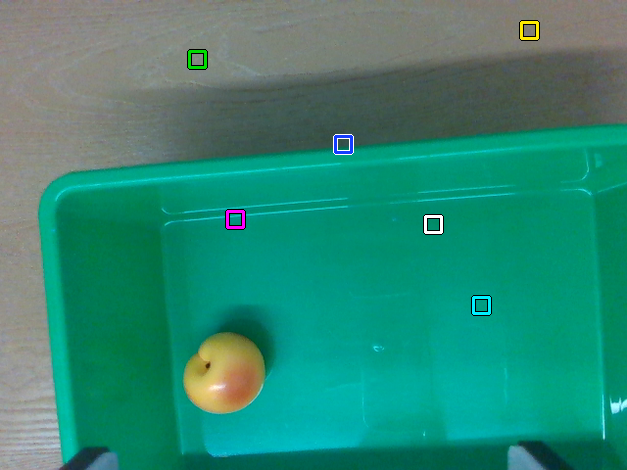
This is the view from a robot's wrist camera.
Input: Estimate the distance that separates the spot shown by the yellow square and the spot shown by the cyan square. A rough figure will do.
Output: 215 millimetres.
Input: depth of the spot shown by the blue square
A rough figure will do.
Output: 480 millimetres.
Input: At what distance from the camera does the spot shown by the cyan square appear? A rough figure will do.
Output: 476 millimetres.
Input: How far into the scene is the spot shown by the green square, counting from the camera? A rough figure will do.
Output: 483 millimetres.
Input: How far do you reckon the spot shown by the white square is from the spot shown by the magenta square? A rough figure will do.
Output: 159 millimetres.
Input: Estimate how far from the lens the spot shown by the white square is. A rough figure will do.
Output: 475 millimetres.
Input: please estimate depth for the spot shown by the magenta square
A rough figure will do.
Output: 486 millimetres.
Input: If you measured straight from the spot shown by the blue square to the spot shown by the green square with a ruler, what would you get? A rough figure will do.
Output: 136 millimetres.
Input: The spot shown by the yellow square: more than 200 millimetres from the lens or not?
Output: Yes.
